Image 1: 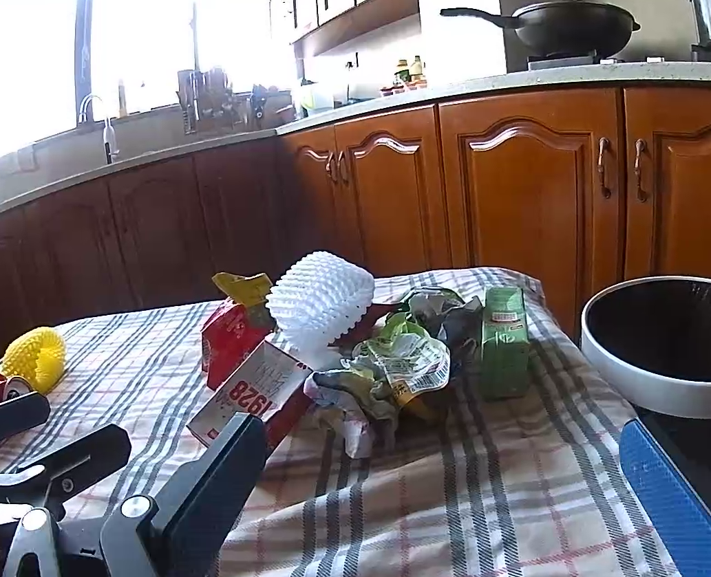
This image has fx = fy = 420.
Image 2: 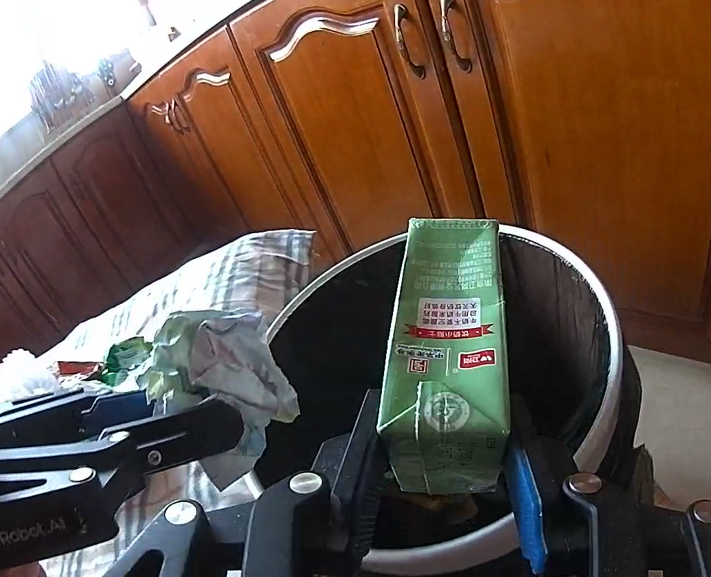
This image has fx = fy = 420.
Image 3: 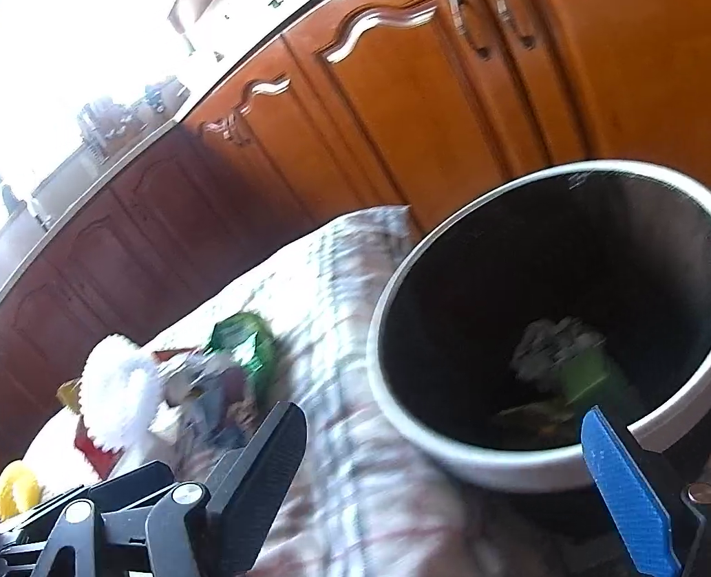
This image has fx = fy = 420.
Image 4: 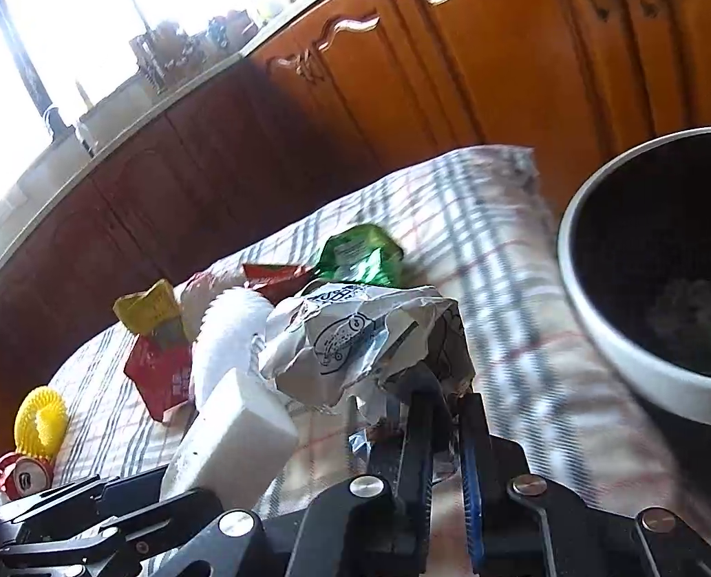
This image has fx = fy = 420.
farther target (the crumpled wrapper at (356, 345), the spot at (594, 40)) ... spot at (594, 40)
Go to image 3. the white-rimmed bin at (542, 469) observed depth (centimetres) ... 13.1
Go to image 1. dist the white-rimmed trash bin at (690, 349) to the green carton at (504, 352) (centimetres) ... 26.8
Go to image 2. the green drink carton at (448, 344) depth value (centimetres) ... 11.0
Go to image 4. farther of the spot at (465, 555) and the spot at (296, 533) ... spot at (465, 555)
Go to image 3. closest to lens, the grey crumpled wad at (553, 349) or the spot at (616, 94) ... grey crumpled wad at (553, 349)
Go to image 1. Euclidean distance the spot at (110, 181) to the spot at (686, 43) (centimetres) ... 191.2
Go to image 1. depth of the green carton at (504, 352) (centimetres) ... 26.6
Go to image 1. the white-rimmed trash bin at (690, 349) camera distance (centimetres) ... 34.5
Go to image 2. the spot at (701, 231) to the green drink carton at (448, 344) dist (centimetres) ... 51.2
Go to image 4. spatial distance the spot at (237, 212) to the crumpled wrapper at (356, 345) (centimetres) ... 156.1
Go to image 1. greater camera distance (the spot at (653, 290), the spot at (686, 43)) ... spot at (686, 43)
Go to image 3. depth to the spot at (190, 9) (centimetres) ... 162.2
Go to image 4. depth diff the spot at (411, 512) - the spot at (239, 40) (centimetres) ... -160.3
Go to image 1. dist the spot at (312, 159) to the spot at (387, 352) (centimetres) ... 128.2
